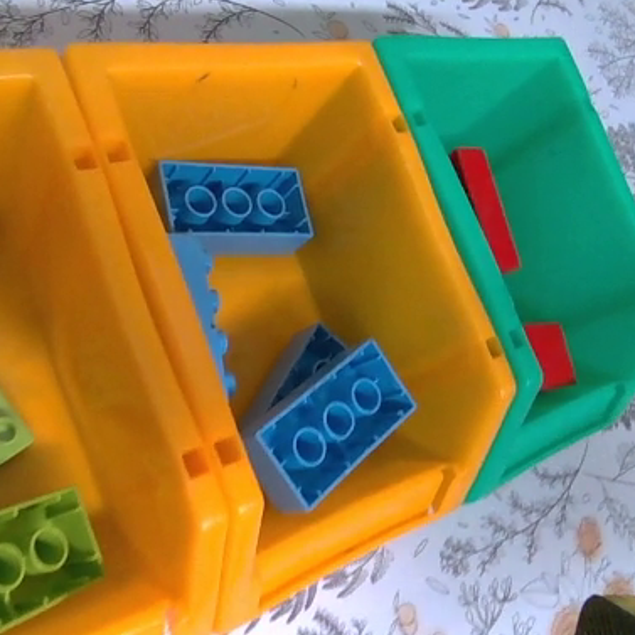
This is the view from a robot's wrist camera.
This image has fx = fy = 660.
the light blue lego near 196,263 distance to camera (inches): 9.3
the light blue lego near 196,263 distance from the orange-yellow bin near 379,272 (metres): 0.073
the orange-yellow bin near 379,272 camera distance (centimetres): 25.7
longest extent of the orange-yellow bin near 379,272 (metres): 0.181
